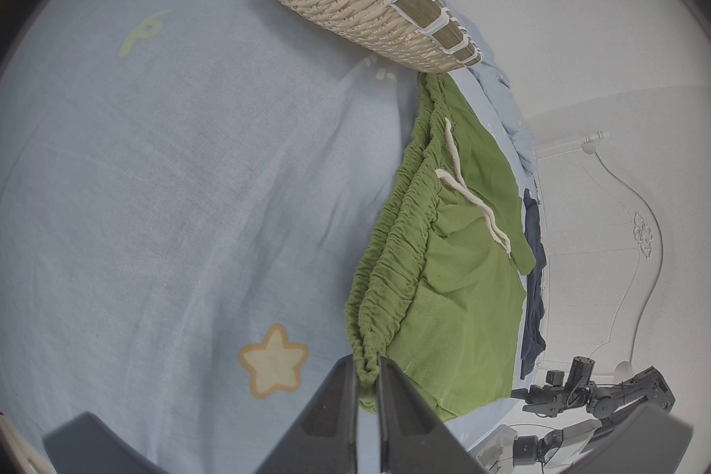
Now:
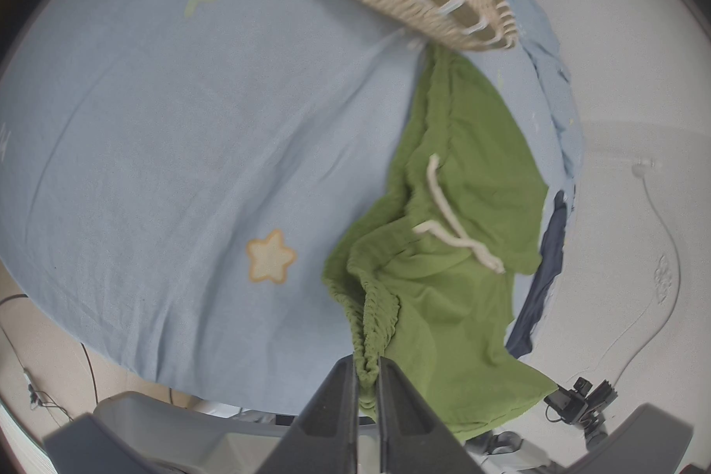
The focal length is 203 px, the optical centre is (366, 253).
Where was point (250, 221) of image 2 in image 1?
[235, 323]
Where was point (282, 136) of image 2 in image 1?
[256, 197]
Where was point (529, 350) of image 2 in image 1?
[543, 348]
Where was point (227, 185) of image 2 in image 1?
[191, 278]
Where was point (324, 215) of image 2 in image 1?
[329, 290]
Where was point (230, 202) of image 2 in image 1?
[201, 303]
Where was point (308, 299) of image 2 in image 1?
hidden
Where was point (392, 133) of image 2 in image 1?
[382, 173]
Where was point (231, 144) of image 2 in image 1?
[188, 218]
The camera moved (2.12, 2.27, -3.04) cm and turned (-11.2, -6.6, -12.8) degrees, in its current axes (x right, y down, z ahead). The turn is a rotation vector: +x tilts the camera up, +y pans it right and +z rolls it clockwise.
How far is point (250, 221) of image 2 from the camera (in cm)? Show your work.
Match in image 1: (235, 323)
Lens distortion: too large to triangulate
Estimated depth ≈ 11.7 cm
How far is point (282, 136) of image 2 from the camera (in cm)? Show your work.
Match in image 1: (256, 197)
Lens distortion: too large to triangulate
Estimated depth ≈ 11.5 cm
